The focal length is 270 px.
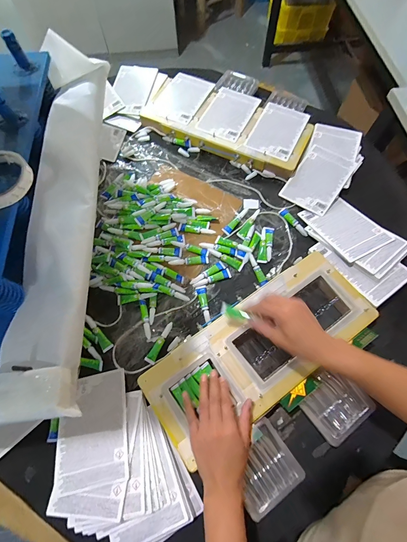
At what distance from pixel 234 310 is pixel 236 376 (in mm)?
115

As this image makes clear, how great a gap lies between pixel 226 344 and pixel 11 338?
32.2 centimetres

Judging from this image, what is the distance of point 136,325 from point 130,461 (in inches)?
8.66

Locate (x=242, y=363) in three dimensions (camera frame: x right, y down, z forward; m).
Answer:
(0.069, 0.162, 0.468)

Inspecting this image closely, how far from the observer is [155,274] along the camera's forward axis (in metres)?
0.559

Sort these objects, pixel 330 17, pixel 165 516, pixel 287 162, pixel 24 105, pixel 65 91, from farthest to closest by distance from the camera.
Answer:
pixel 330 17
pixel 287 162
pixel 65 91
pixel 24 105
pixel 165 516

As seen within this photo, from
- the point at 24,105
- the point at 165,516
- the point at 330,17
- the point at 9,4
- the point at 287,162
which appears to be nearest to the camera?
the point at 165,516

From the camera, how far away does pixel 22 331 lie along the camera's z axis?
357mm

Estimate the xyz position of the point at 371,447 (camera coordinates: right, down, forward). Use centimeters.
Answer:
(28.2, 29.7, 44.6)

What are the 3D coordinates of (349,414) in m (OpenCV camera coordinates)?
(0.248, 0.244, 0.452)

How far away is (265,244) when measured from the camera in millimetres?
593

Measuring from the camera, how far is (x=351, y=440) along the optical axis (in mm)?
454

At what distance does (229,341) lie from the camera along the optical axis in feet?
1.580

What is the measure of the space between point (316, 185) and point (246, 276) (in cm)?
28.6

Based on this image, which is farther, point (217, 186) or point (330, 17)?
point (330, 17)

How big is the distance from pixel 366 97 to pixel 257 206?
3.634 ft

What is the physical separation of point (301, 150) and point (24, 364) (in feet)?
2.294

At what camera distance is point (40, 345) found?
356 millimetres

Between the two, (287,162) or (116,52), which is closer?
(287,162)

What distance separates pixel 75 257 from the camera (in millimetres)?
415

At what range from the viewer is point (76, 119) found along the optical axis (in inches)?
18.97

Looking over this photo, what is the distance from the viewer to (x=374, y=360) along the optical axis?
355 mm

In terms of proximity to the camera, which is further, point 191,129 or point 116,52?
point 116,52
